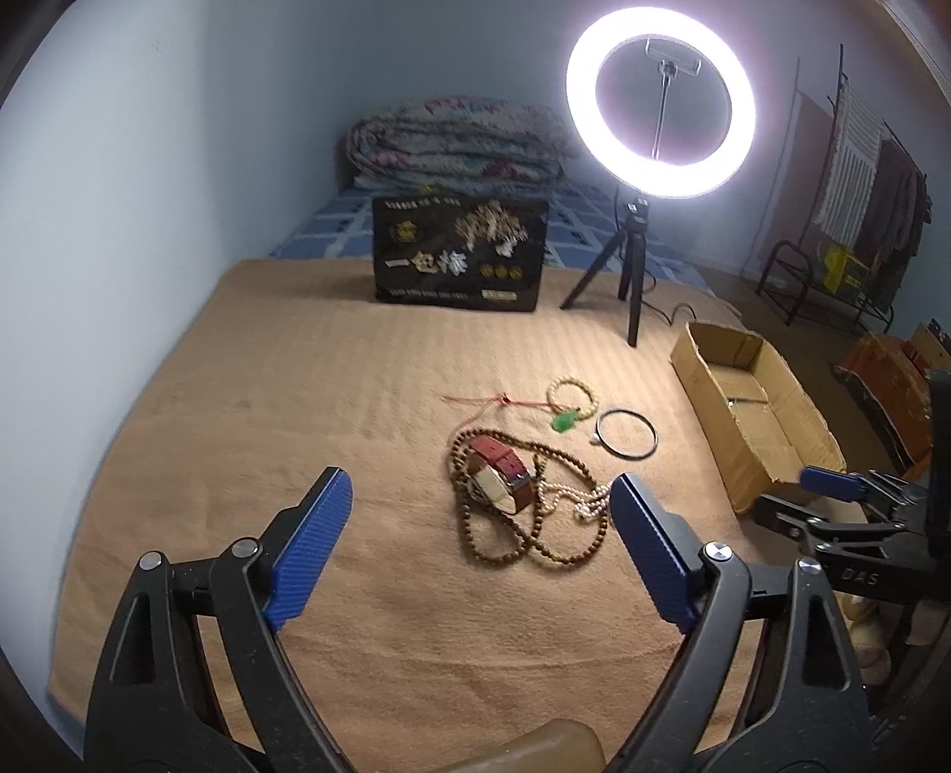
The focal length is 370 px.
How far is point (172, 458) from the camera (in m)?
0.272
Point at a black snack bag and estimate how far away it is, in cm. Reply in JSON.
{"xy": [440, 251], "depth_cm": 48.5}
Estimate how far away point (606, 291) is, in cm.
61.0
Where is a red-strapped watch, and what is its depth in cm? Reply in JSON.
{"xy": [497, 468], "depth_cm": 25.4}
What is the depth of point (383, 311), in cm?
49.2
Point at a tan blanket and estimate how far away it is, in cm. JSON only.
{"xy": [427, 656], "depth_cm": 19.5}
